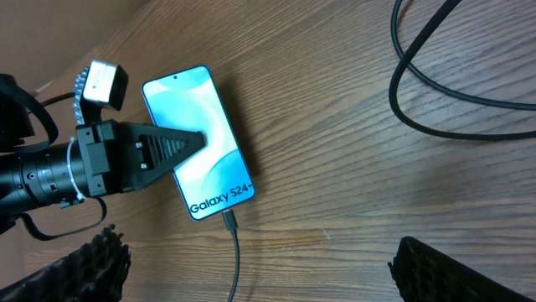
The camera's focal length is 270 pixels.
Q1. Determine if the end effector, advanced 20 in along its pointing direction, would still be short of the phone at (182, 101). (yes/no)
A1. No.

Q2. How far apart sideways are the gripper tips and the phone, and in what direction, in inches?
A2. 3.6 in left.

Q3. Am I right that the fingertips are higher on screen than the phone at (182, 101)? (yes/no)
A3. No.

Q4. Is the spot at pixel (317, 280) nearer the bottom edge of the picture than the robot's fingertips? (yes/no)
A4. Yes.

